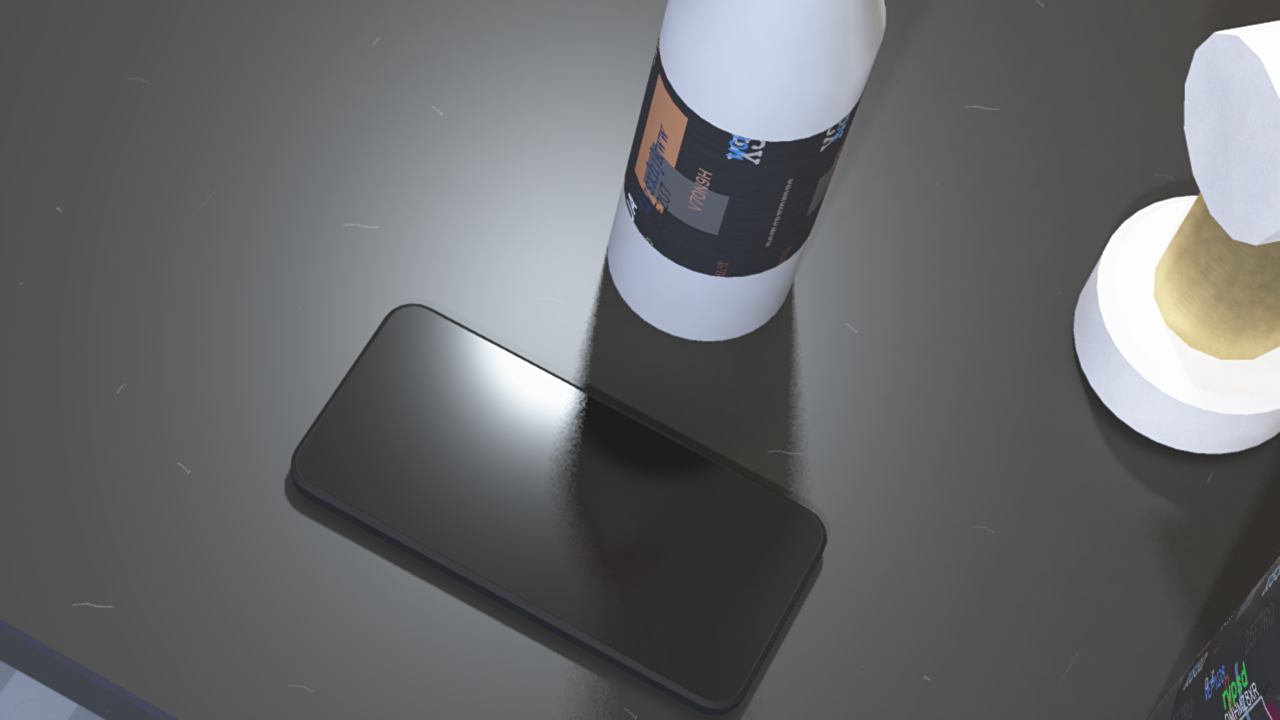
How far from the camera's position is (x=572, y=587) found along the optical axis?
80.5 cm

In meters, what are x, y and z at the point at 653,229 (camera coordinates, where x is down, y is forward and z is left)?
(-0.039, 0.820, -0.004)

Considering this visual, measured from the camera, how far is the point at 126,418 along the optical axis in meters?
0.820

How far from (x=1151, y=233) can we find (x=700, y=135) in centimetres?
17.3

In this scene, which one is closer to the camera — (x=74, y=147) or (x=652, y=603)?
(x=652, y=603)

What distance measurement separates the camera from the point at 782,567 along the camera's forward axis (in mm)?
817

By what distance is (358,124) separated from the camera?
88.1cm

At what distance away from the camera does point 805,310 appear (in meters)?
0.871

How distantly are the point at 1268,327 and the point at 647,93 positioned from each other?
202 millimetres

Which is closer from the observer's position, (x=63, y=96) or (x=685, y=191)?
(x=685, y=191)

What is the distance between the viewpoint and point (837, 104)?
75.5cm

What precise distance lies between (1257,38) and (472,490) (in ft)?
0.857

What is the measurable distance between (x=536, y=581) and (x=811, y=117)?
161mm

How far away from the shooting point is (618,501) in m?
0.820

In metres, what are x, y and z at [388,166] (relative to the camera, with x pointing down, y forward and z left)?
(-0.062, 0.875, 0.080)

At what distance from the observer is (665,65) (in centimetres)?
76.5

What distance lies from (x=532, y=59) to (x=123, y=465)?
197 mm

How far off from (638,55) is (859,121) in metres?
0.076

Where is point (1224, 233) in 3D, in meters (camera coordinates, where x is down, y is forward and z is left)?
(-0.037, 0.797, -0.170)

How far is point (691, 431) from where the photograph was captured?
2.771ft
